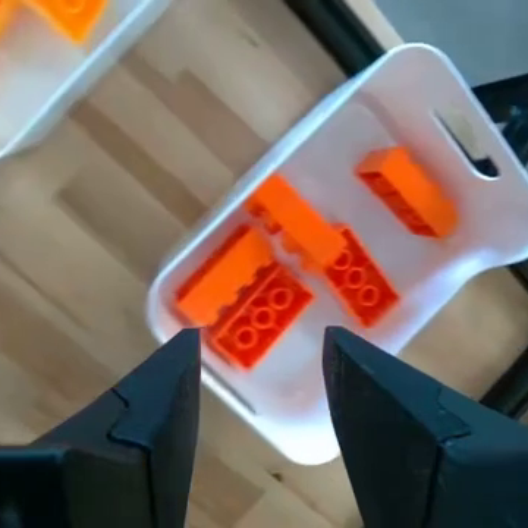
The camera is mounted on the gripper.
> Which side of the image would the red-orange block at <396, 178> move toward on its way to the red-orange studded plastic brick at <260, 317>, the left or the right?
left
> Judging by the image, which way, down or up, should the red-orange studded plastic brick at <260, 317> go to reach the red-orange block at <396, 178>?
up
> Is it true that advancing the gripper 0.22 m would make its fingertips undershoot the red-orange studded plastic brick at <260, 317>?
no
